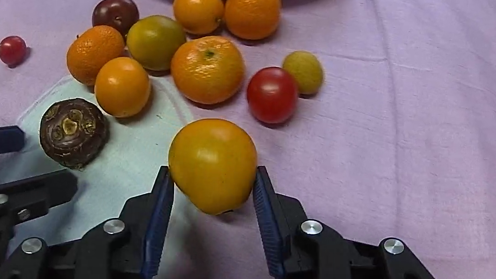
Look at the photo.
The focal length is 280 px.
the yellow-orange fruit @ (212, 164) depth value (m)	0.10
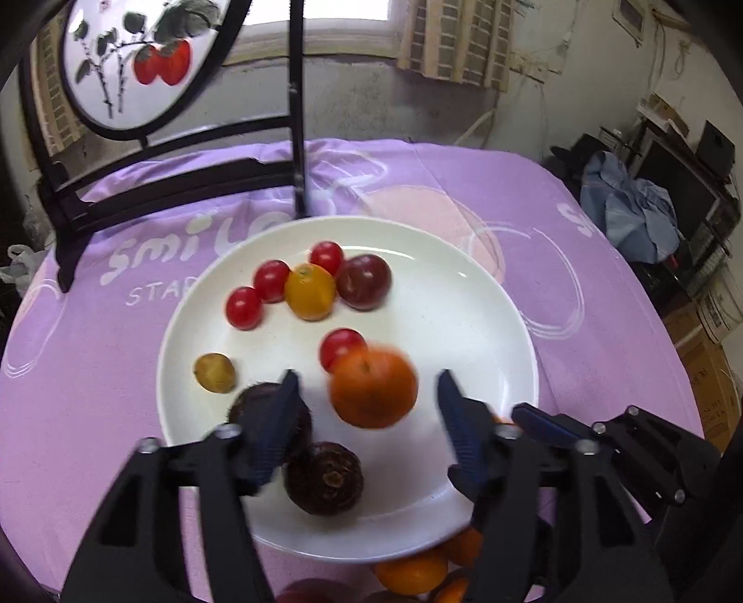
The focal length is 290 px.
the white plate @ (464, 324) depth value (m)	0.21
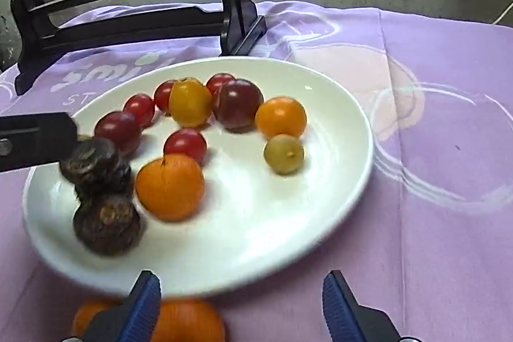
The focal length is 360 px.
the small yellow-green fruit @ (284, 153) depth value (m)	0.23
